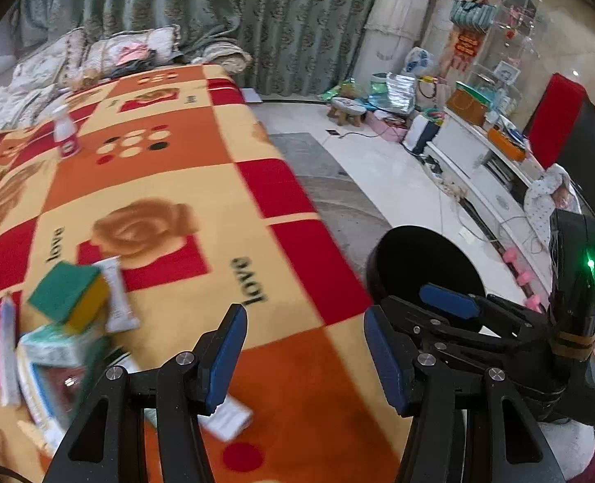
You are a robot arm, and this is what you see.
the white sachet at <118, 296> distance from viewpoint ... 18.9 cm
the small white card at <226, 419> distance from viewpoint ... 13.9 cm
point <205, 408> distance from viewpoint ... 6.2 cm
